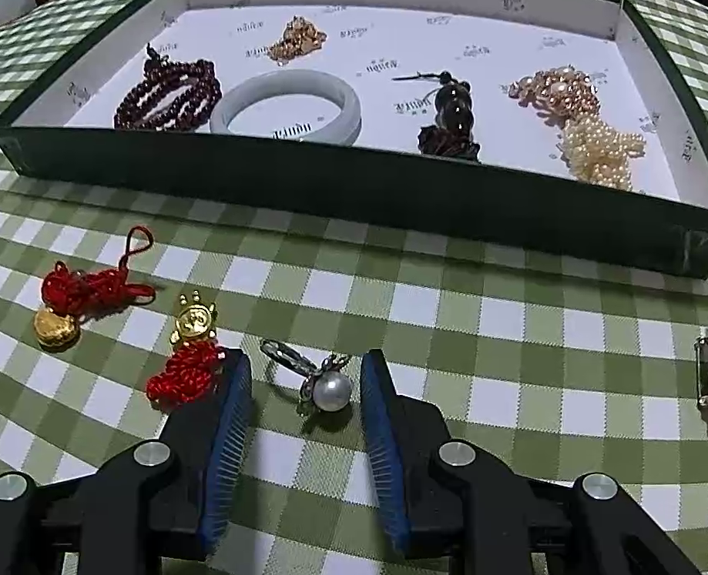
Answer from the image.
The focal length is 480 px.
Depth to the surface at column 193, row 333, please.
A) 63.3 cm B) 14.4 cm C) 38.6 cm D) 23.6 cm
B) 14.4 cm
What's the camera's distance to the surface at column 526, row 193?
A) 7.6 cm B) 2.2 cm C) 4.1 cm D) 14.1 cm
D) 14.1 cm
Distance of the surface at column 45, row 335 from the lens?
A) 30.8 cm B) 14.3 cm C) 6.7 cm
B) 14.3 cm
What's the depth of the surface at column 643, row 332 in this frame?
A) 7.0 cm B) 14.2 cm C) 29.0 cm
B) 14.2 cm
